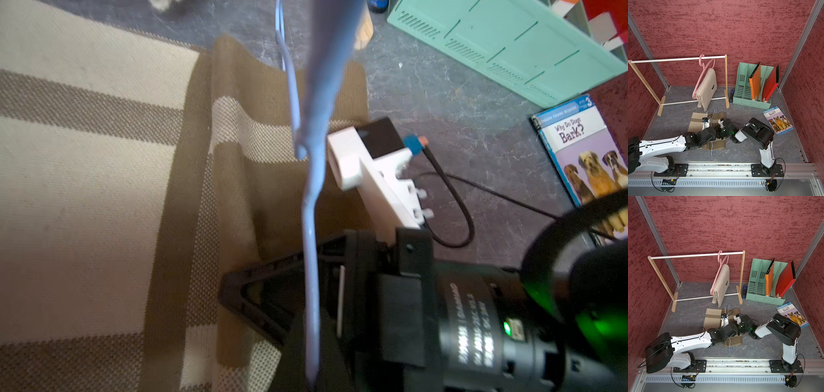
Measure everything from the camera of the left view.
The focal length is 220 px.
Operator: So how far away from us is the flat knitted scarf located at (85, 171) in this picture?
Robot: About 0.142 m
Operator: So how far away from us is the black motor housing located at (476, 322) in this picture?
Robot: About 0.093 m
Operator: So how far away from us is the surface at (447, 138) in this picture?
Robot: About 0.277 m
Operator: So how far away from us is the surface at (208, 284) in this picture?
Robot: About 0.149 m
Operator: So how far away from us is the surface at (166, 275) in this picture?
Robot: About 0.142 m
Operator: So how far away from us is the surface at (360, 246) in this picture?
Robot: About 0.106 m
